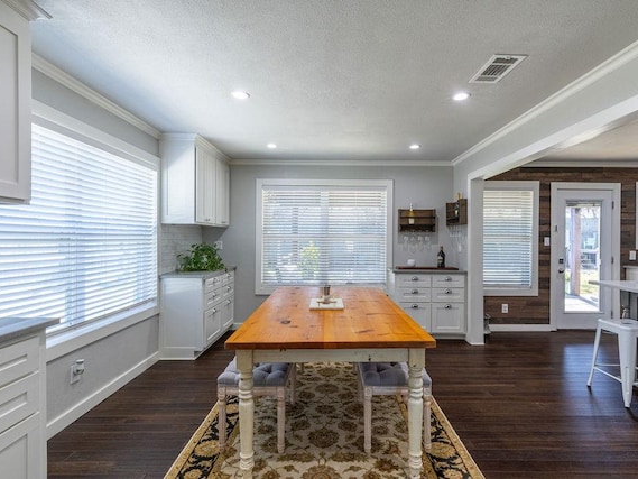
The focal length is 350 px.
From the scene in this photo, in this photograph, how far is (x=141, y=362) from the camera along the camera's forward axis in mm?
3557

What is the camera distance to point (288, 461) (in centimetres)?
209

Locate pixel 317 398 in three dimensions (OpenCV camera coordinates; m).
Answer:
(0.00, 1.29, 2.88)

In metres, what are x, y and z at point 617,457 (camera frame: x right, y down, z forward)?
(1.83, 1.33, 2.09)

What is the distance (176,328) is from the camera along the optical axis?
3914 mm

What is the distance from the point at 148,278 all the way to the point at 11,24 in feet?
8.29

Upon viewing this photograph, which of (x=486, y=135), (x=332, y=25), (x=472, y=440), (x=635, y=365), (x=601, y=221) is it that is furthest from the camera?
(x=601, y=221)

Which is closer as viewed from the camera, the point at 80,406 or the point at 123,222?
the point at 80,406

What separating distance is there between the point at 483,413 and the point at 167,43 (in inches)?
129

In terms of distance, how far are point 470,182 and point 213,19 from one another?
11.8 ft

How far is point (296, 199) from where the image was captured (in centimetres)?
518

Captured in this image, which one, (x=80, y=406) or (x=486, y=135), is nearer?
(x=80, y=406)

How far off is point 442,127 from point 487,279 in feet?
8.47

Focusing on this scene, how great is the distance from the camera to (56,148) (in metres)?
2.54

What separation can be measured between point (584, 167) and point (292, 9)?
5.09m

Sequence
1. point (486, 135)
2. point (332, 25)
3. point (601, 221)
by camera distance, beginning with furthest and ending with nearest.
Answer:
point (601, 221), point (486, 135), point (332, 25)

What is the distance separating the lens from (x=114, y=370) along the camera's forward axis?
314 cm

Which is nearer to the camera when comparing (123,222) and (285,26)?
(285,26)

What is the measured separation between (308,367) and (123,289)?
191cm

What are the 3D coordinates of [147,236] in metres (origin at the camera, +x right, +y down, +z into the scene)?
(-1.78, -0.03, 3.76)

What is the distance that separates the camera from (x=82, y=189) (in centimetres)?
281

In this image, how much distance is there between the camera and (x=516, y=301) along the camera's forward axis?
495 centimetres

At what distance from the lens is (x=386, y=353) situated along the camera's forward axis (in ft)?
6.16
